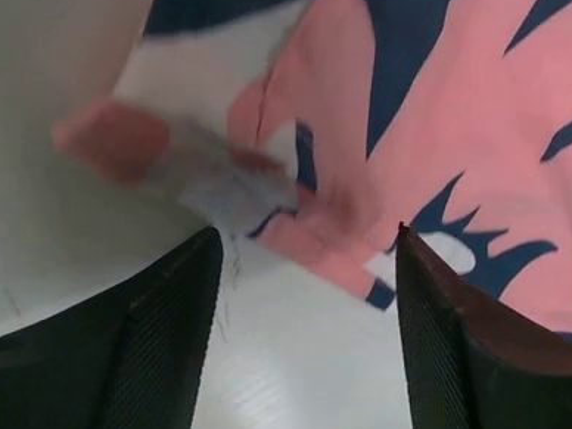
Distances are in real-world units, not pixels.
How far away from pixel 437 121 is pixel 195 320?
0.09 meters

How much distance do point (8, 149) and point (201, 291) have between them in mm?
48

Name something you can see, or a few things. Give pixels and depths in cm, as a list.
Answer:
- shorts [549, 64]: 16.6 cm

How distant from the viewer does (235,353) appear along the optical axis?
0.19m

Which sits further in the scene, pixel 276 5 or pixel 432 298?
pixel 276 5

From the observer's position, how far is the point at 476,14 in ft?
0.47

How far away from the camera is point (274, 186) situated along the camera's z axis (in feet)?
0.50

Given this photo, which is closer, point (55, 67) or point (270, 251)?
point (55, 67)

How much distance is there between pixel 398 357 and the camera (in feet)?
0.82

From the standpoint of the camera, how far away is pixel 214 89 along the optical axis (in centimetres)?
12.8

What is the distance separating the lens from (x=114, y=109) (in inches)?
4.75

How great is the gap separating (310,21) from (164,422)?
0.09 meters

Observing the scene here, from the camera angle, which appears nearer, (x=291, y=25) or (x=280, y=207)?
(x=291, y=25)

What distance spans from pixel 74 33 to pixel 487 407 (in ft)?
0.31

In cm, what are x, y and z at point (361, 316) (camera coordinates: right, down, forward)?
(2.8, 3.7, 21.4)

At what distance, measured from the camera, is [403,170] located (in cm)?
16.6

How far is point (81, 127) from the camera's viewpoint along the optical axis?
0.394 feet

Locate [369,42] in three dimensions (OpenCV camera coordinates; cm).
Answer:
(2.0, -4.2, 13.6)
